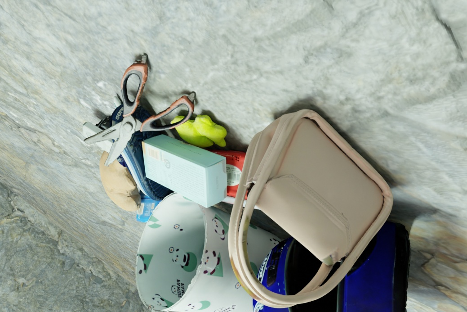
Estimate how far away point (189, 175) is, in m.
0.693
